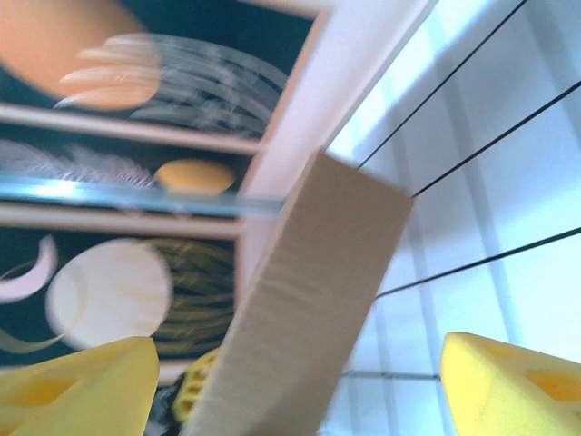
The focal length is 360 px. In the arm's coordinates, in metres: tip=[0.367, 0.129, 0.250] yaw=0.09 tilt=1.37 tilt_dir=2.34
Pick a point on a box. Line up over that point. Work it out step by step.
Box: at (318, 272)
Going straight down, the gripper lands: right of the picture
Error right in the picture ≈ -0.043 m
Error up in the picture ≈ 0.035 m
Picture right, in the arm's axes = (cos(yaw), sin(yaw)) = (cos(0.09), sin(0.09)) = (0.996, 0.090)
Picture up, in the arm's axes = (-sin(yaw), cos(yaw)) = (-0.090, 0.996)
Move = error right * picture right + error up * picture up = -0.043 * (0.996, 0.090) + 0.035 * (-0.090, 0.996) = (-0.046, 0.031) m
Target = tip + move = (0.367, 0.129) + (-0.046, 0.031) = (0.321, 0.160) m
Distance to move = sqrt((-0.046)^2 + 0.031^2) = 0.055 m
Lined up before moving (within 0.02 m)? 0.055 >= 0.02, so no
